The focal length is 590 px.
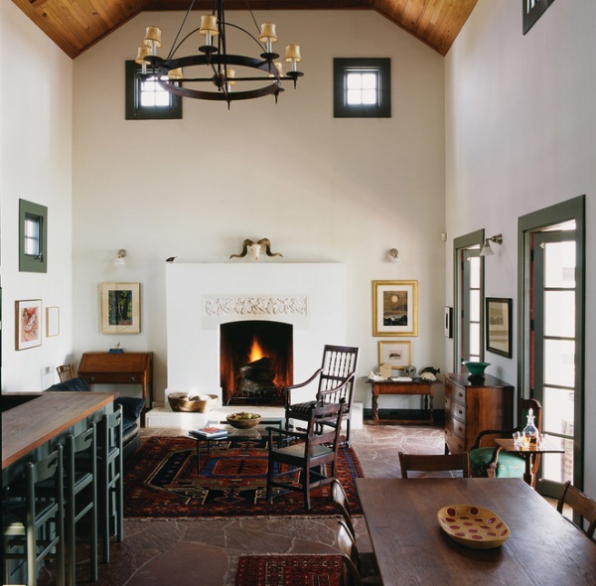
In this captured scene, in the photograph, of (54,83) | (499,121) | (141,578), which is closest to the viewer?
(141,578)

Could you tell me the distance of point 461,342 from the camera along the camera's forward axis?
28.1 ft

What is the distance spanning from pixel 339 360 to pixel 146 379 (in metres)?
2.99

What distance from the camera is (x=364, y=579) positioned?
3232 millimetres

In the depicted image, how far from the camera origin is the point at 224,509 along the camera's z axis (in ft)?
18.1

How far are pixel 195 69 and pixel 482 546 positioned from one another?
8.35 metres

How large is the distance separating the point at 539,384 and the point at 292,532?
2.77 metres

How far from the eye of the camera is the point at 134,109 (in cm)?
944

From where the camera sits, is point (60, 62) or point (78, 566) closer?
point (78, 566)

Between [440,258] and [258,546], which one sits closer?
[258,546]

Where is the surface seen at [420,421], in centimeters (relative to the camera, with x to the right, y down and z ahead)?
(188, 198, 909)

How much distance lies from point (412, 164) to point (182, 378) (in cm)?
496

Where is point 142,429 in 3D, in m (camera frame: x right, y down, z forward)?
(-2.31, 2.03, 8.78)

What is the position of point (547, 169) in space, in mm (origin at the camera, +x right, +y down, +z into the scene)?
(2238, -1108, 5305)

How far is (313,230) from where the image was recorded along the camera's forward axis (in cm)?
941

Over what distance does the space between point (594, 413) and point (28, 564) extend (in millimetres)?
3909

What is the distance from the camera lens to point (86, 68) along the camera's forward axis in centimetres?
948

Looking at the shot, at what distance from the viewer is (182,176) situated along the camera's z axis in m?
9.42

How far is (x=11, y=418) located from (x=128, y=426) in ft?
9.72

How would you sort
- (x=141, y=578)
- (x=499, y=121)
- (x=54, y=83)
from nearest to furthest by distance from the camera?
(x=141, y=578)
(x=499, y=121)
(x=54, y=83)

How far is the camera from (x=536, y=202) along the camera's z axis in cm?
558

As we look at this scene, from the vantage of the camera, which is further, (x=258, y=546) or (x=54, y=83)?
(x=54, y=83)

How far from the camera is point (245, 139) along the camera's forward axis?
9414mm
